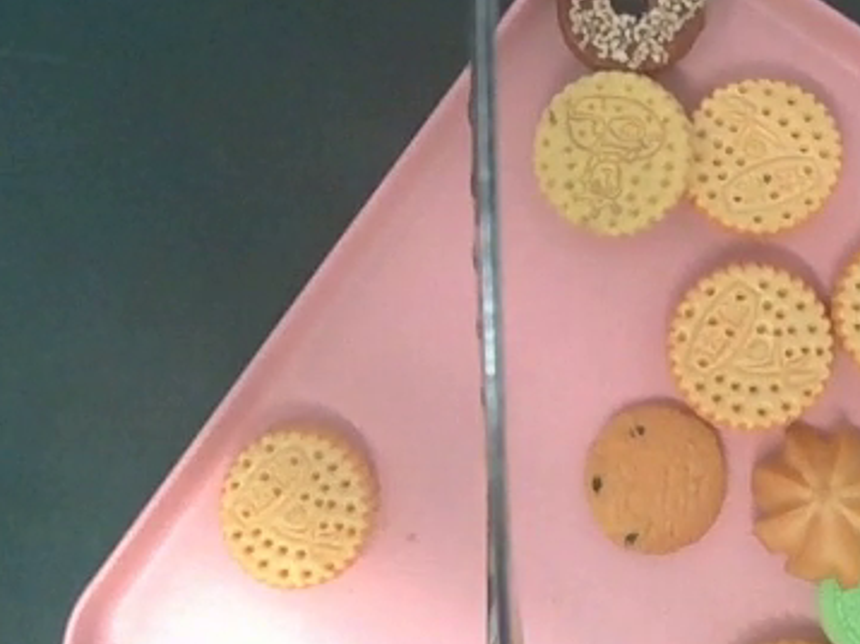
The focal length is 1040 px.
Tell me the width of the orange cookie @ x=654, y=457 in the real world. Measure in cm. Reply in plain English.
A gripper closing on the orange cookie @ x=654, y=457 needs an opening of about 4.0 centimetres.
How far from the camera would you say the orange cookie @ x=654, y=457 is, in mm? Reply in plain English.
The z-distance from the camera to the orange cookie @ x=654, y=457 is 303 millimetres.
